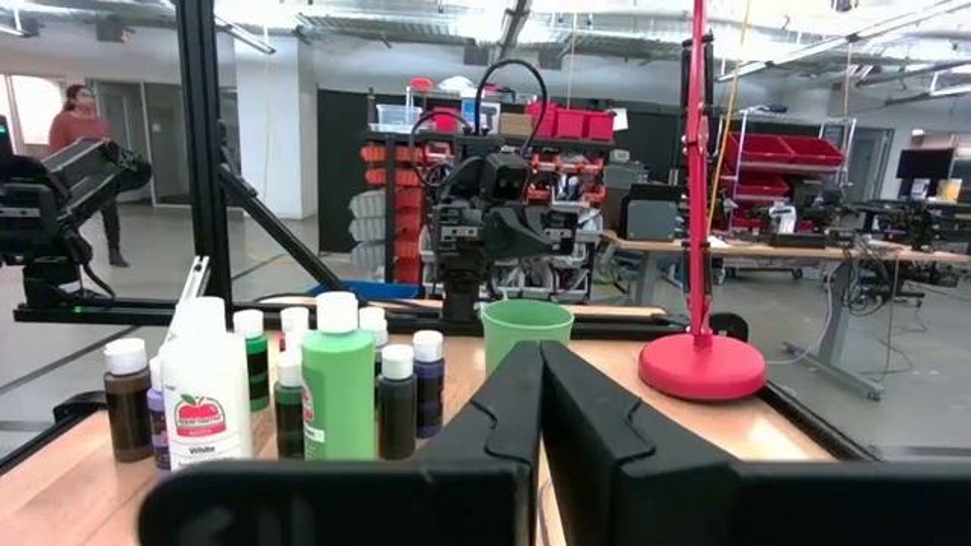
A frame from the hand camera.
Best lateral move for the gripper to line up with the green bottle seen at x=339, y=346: left.
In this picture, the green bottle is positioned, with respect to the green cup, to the left.
